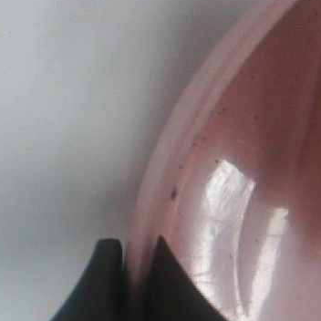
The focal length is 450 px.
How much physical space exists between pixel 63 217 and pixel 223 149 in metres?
0.054

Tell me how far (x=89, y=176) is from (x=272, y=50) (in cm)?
6.5

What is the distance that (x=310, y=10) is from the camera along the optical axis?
0.131 metres

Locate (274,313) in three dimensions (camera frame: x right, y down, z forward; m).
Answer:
(0.036, 0.049, 0.153)

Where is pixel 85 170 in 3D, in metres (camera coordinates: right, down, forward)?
(-0.023, 0.003, 0.139)

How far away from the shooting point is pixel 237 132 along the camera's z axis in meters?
0.134

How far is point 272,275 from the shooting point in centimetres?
15.0

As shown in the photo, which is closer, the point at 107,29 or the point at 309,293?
the point at 107,29

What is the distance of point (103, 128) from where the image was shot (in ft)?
0.449

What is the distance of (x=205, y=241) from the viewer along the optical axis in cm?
13.6

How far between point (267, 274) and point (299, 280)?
0.012 m

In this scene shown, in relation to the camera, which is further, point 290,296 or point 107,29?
point 290,296

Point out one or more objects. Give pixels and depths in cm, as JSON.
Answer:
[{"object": "round pink plate", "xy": [265, 178], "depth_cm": 14.3}]

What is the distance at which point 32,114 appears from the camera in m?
0.131

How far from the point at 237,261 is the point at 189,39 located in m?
0.069

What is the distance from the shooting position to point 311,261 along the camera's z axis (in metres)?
0.154

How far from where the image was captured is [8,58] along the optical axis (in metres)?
0.126
